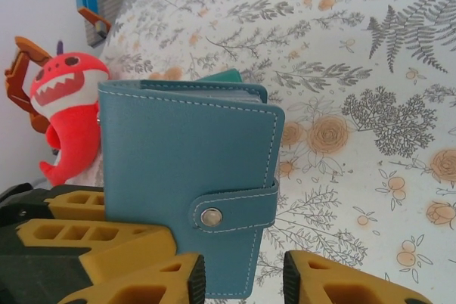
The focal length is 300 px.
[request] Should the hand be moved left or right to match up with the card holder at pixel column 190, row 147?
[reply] Left
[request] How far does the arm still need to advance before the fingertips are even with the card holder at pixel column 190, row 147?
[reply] 0.047 meters
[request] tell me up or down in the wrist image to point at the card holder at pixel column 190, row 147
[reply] Up
